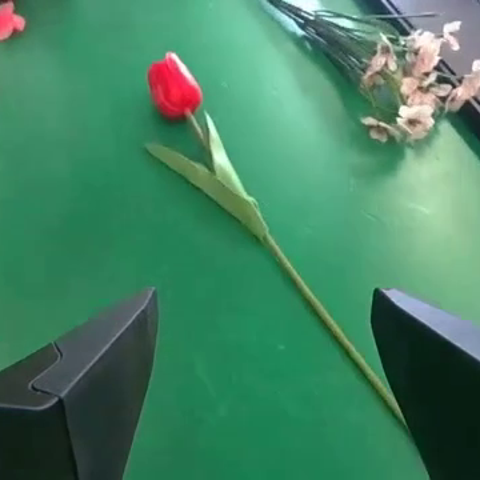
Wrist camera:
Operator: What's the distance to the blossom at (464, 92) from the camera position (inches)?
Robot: 15.1 inches
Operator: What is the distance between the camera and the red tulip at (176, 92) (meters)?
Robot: 0.303 meters
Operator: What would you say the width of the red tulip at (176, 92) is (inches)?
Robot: 1.3 inches
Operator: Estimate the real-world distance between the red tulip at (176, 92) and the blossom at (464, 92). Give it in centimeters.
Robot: 26.0 centimeters
